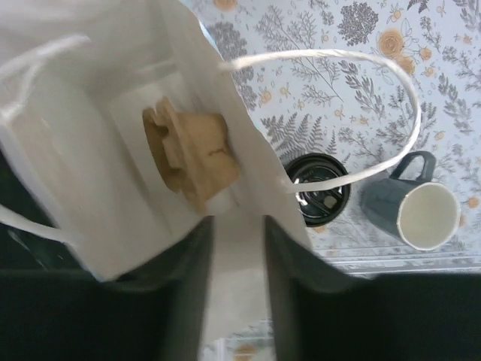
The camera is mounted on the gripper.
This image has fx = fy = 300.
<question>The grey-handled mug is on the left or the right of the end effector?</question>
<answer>right</answer>
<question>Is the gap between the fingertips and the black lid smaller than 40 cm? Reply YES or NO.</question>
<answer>YES</answer>
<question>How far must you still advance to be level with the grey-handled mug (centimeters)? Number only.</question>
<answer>13.4</answer>
